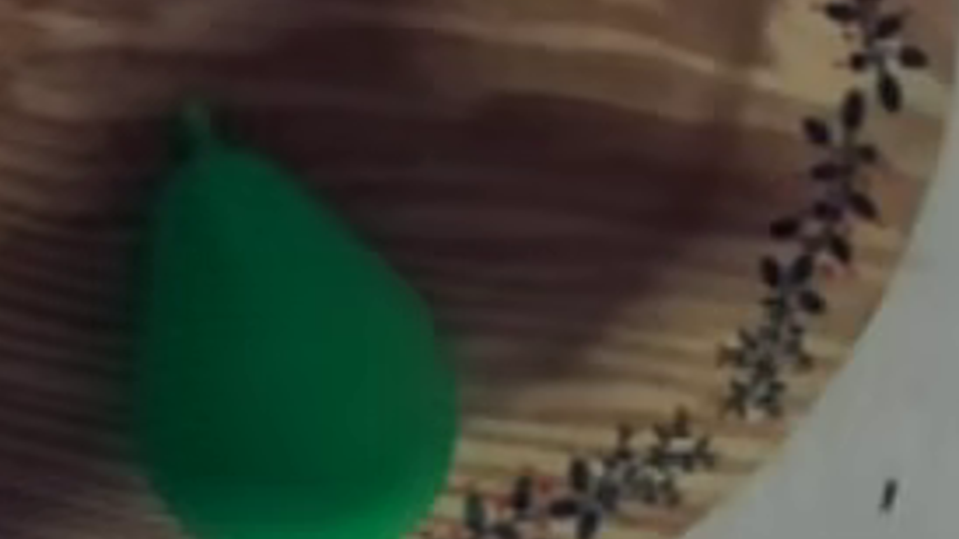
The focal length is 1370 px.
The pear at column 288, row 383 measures seventy-one millimetres across.
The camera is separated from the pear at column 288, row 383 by two hundred twenty-eight millimetres.
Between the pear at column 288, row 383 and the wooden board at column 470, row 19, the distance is ninety-one millimetres.
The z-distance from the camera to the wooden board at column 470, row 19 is two hundred sixty-six millimetres.
